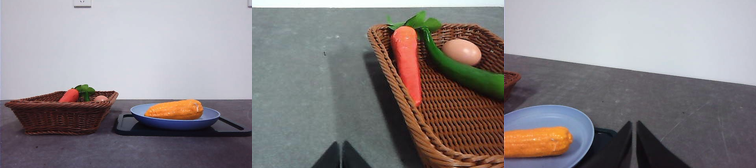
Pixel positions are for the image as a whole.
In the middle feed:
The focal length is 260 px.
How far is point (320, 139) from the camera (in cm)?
29.8
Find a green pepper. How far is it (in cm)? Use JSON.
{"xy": [466, 74], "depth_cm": 35.6}
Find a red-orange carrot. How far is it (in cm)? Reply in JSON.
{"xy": [407, 62], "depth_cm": 34.9}
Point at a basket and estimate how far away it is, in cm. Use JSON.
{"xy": [406, 102], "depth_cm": 25.2}
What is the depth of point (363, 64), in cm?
45.1
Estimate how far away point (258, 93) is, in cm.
37.2
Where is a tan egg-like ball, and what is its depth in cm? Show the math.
Pixel: (461, 51)
Edge pixels: (443, 44), (480, 57)
Apparent span = √((480 - 443)² + (57 - 44)²) = 39 px
True span ≈ 5.8 cm
Distance = focal length × true span / apparent span = 260 × 5.8 / 39 = 38.7 cm
